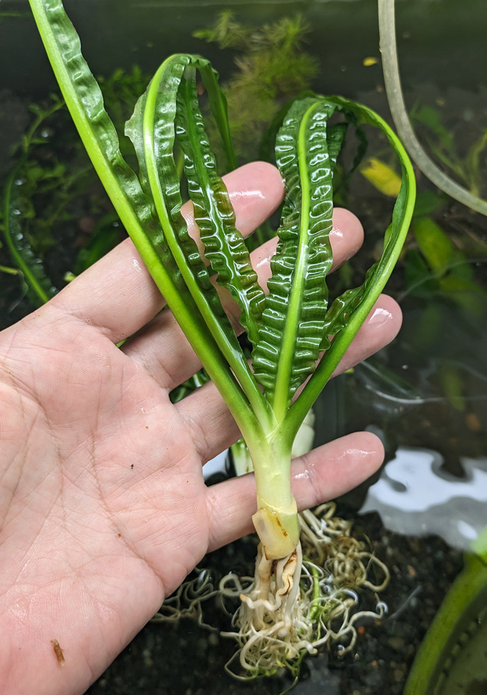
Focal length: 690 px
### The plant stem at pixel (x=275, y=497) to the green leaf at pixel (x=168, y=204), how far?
Approximately 94mm.

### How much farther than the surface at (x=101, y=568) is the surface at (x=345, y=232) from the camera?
My estimate is 34mm.

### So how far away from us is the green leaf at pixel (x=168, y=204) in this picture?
Its depth is about 209mm.

